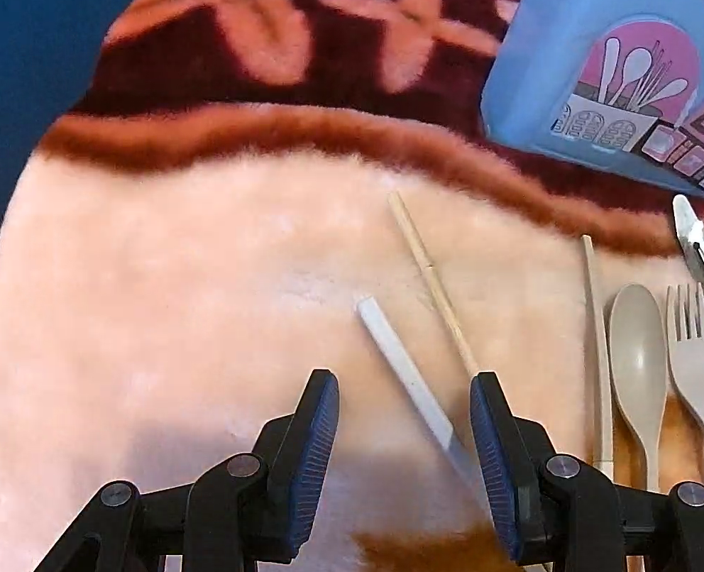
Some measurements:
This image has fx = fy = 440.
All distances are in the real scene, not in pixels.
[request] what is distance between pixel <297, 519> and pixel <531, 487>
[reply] roughly 0.043 m
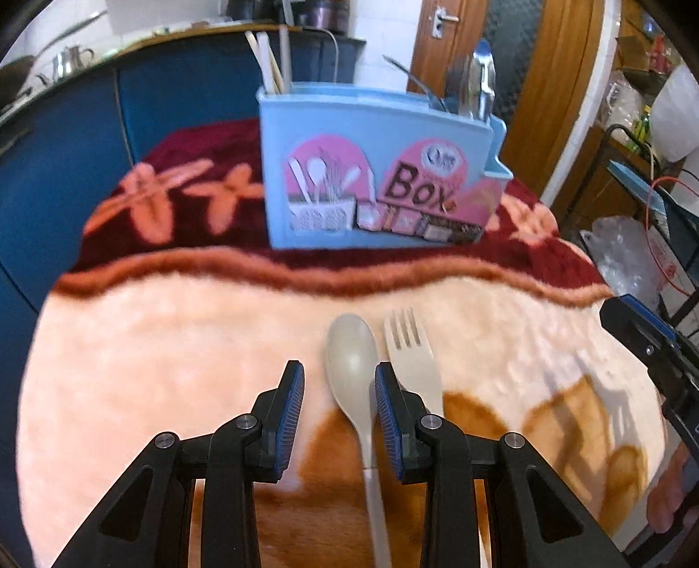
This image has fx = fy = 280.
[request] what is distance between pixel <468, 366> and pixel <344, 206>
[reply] roughly 0.125 m
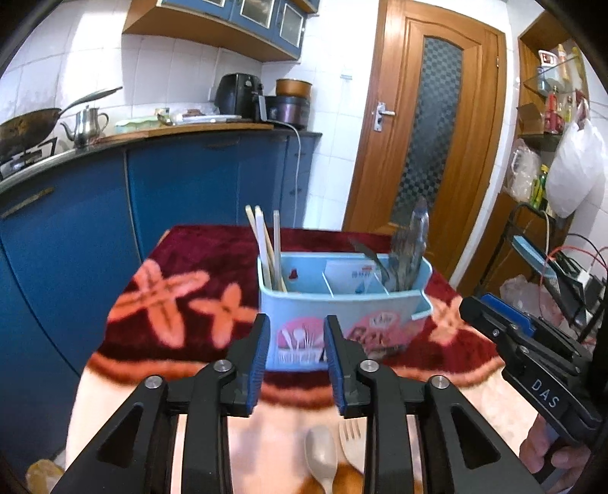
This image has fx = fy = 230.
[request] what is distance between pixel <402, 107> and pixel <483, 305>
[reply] roughly 1.351 m
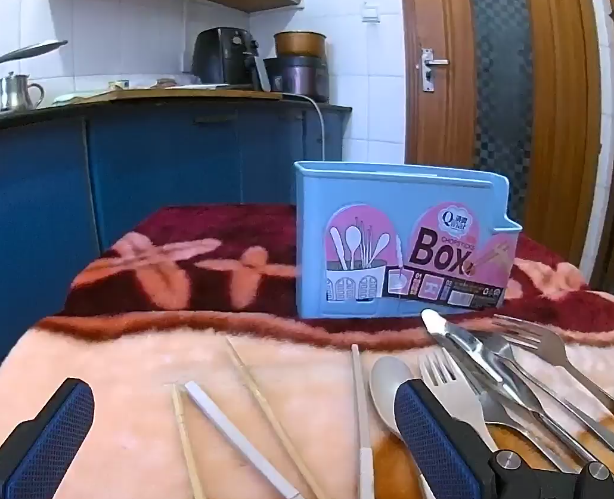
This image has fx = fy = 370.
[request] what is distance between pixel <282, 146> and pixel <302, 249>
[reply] roughly 0.982 m
